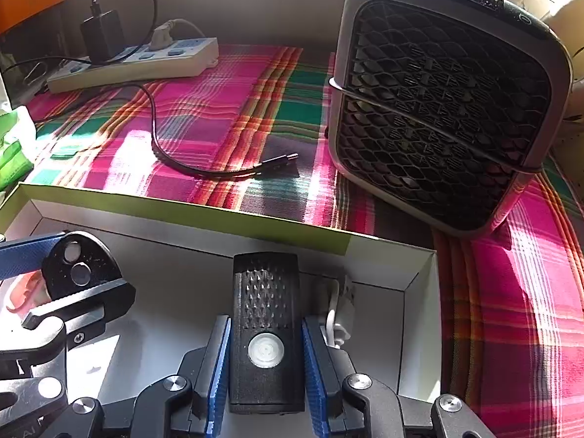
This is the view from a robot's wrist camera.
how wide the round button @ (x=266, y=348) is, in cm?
1.3 centimeters.

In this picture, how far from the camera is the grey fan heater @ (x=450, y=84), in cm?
9.6 centimeters.

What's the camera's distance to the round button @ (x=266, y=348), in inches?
4.1 inches.

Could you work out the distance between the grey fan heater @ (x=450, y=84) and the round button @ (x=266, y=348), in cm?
13.1 centimeters.

